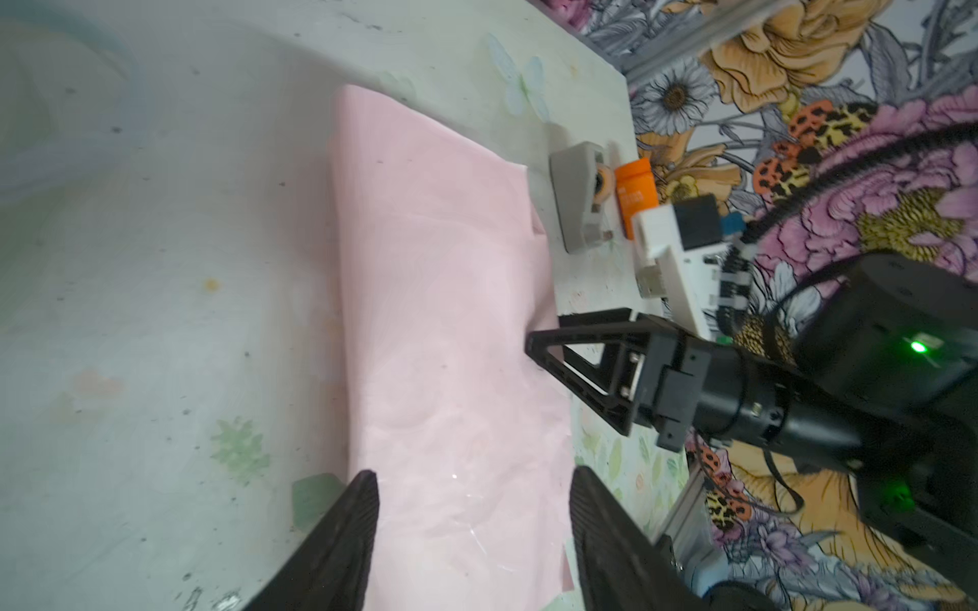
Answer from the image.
I need to line up with the small grey tape dispenser. How far sideways? Measure in m. A rough figure will do.

Right by 0.12 m

how far ahead along the gripper direction is the small grey tape dispenser
Measure in m. A rough figure will do.

0.35 m

Fingertips to the pink paper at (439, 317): how far? Measure in m. A rough figure will do.

0.10 m

